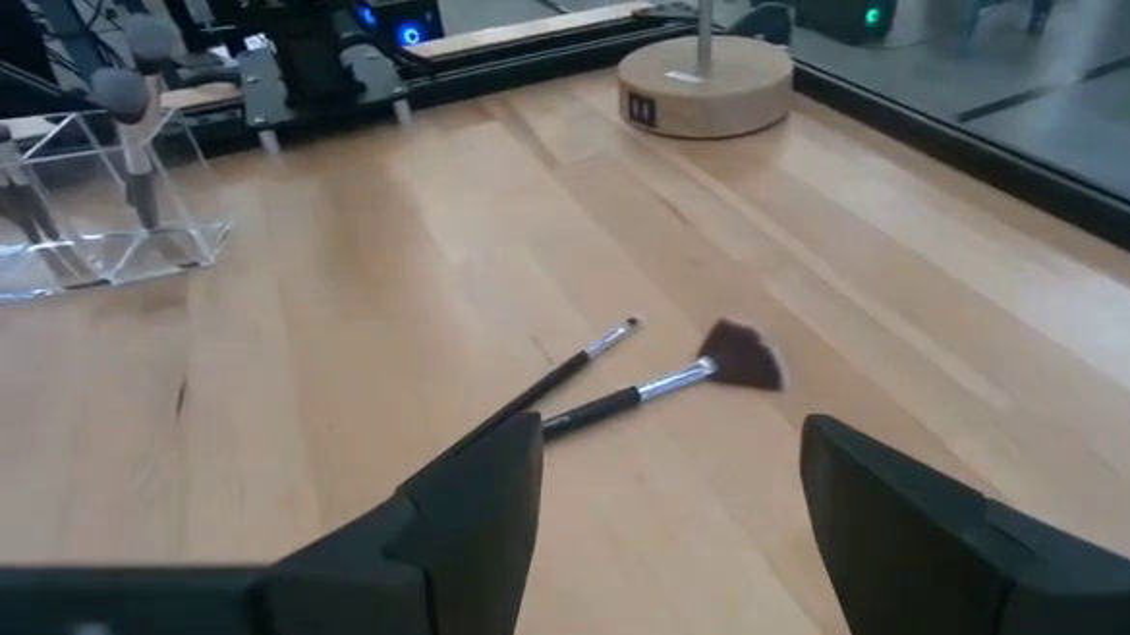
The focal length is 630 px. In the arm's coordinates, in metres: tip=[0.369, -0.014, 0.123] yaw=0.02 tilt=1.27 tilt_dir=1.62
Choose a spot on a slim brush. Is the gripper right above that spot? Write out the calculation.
Slim brush: at (568, 369)
Where the gripper would land: below the image
Offset right in the image ≈ -0.041 m
Offset up in the image ≈ 0.155 m
Image right, in the arm's axes = (cos(yaw), sin(yaw)) = (cos(0.02), sin(0.02)) = (1.000, 0.020)
Image up, in the arm's axes = (-sin(yaw), cos(yaw)) = (-0.020, 1.000)
Move = offset right * image right + offset up * image up = -0.041 * (1.000, 0.020) + 0.155 * (-0.020, 1.000) = (-0.044, 0.154) m
New position = tip + move = (0.369, -0.014) + (-0.044, 0.154) = (0.325, 0.140) m
Length of the move = sqrt((-0.044)^2 + 0.154^2) = 0.160 m
Lined up (within 0.02 m)? 0.160 >= 0.02, so no
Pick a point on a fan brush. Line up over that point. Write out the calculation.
Fan brush: at (734, 358)
Where the gripper would land: below the image
Offset right in the image ≈ 0.038 m
Offset up in the image ≈ 0.160 m
Image right, in the arm's axes = (cos(yaw), sin(yaw)) = (cos(0.02), sin(0.02)) = (1.000, 0.020)
Image up, in the arm's axes = (-sin(yaw), cos(yaw)) = (-0.020, 1.000)
Move = offset right * image right + offset up * image up = 0.038 * (1.000, 0.020) + 0.160 * (-0.020, 1.000) = (0.035, 0.161) m
New position = tip + move = (0.369, -0.014) + (0.035, 0.161) = (0.404, 0.147) m
Length of the move = sqrt(0.035^2 + 0.161^2) = 0.165 m
Lined up before the move (within 0.02 m)? 0.165 >= 0.02, so no
